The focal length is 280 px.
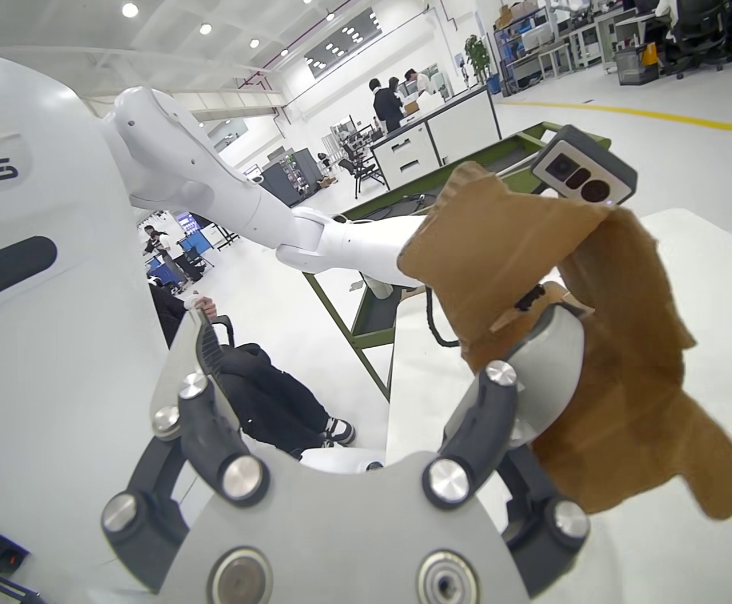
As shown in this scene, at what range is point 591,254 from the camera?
101 millimetres

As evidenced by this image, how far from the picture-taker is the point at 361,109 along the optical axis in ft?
17.62

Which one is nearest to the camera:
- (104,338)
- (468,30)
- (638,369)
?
(638,369)

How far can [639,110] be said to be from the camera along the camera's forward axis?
2175 mm

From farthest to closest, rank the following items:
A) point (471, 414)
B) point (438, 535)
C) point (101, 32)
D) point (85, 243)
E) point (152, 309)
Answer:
point (101, 32), point (152, 309), point (85, 243), point (471, 414), point (438, 535)

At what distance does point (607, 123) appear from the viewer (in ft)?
7.50

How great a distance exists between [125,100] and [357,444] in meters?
1.19

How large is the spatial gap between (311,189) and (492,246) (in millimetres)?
4693

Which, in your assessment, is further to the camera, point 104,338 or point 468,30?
point 468,30

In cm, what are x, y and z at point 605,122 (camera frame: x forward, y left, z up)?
(232.8, -229.1, 153.1)

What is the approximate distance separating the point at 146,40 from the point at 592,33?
6535mm

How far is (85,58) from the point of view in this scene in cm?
323.1

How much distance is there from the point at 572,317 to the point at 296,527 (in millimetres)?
93

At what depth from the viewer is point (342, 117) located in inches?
213.50

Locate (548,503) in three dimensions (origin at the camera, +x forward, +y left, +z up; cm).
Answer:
(6.2, -4.7, -5.3)

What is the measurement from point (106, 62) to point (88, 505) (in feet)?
18.89

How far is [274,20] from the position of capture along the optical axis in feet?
15.54

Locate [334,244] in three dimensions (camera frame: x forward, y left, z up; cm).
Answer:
(44.0, 3.8, 7.0)

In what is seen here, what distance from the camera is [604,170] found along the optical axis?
17.9cm

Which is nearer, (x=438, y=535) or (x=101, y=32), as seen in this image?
(x=438, y=535)

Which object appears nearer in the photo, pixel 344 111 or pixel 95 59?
pixel 95 59

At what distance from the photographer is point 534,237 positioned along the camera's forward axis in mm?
85

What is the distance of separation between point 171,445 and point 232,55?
271.24 inches
